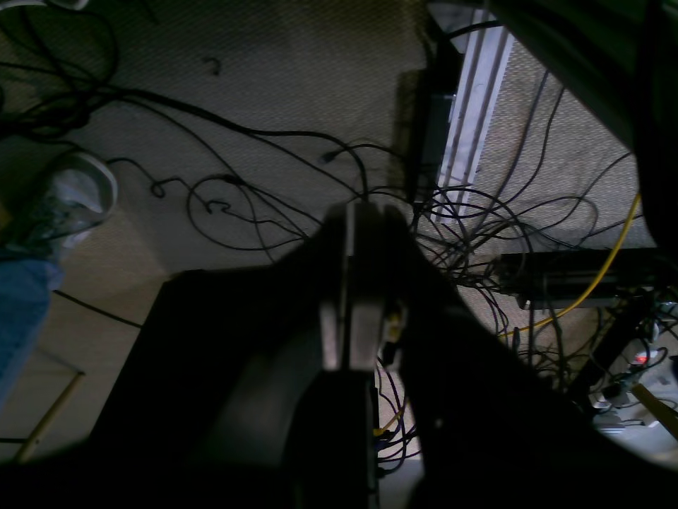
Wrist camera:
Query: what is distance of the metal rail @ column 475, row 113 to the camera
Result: The camera is 519 mm from the metal rail @ column 475, row 113.
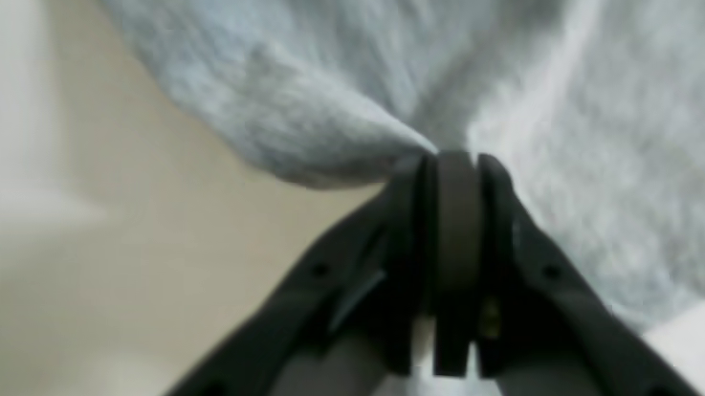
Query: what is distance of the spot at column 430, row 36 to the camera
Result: The camera is 148 mm from the spot at column 430, row 36.
